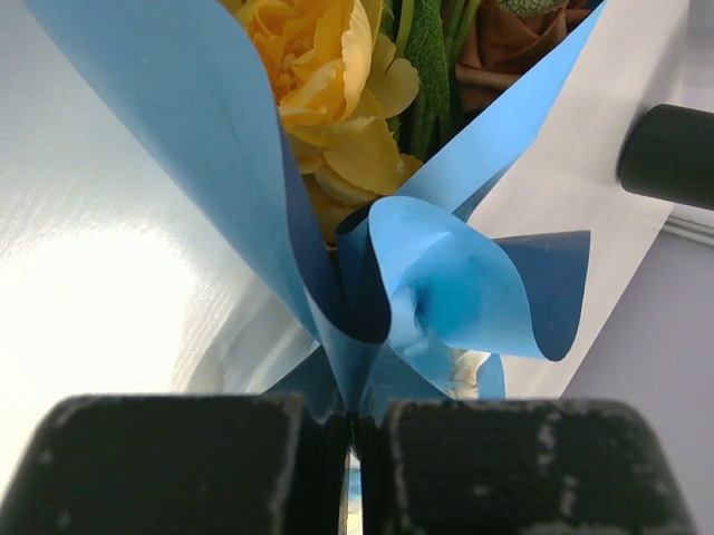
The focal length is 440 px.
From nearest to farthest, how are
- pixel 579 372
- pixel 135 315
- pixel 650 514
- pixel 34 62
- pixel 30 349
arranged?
pixel 650 514
pixel 34 62
pixel 30 349
pixel 135 315
pixel 579 372

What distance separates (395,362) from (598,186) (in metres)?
0.442

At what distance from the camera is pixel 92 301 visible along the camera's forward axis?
146 mm

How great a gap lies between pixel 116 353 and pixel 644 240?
0.781m

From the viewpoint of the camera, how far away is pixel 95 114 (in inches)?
4.89

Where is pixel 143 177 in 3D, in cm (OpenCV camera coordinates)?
(-7.4, -3.0, 14.0)

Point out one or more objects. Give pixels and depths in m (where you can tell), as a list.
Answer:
- blue paper [446,280]
- yellow rose [325,90]: 0.125 m

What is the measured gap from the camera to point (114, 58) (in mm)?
100

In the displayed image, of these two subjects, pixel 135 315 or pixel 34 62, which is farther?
pixel 135 315

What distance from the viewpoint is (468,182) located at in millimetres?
155

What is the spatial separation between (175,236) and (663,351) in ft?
2.940

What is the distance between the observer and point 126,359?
0.534 feet

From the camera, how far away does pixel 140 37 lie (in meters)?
0.098

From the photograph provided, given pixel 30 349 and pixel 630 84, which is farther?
pixel 630 84

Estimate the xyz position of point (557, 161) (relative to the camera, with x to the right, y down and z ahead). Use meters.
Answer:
(0.160, -0.089, 0.354)

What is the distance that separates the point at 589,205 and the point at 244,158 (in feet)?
1.463

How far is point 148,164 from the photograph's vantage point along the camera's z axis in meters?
0.139

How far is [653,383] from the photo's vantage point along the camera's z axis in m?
0.769
